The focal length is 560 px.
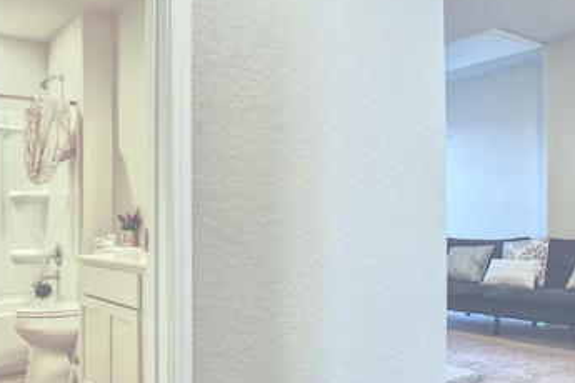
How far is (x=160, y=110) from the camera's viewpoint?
1.27m

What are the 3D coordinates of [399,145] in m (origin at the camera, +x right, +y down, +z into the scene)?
(0.33, -0.14, 1.75)

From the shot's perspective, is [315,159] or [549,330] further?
[549,330]

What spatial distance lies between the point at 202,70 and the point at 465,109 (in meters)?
5.72

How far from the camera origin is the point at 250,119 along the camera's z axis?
1.41 m

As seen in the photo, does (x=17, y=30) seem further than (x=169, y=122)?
Yes

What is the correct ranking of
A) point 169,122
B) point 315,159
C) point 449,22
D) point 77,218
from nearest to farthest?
1. point 169,122
2. point 315,159
3. point 77,218
4. point 449,22

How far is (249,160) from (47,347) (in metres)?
2.21

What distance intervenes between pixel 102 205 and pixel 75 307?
32.2 inches

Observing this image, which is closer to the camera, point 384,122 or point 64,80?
point 384,122

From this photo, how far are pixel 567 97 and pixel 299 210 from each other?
4.26 m

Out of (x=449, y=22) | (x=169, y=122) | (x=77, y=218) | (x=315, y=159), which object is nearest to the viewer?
(x=169, y=122)

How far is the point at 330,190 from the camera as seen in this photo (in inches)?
61.3

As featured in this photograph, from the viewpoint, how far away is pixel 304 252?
148cm

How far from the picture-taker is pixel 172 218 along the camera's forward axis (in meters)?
1.25

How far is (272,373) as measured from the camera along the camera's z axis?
4.59ft

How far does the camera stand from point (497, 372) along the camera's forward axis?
3.41 meters

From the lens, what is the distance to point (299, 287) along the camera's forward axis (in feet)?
4.80

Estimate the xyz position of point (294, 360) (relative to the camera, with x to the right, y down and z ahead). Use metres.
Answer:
(0.02, 0.44, 1.44)

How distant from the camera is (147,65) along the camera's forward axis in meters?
1.32

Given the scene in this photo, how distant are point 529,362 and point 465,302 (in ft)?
3.34

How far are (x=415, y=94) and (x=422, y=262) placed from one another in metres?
0.52

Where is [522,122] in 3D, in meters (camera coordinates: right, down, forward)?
(2.39, -0.70, 6.05)
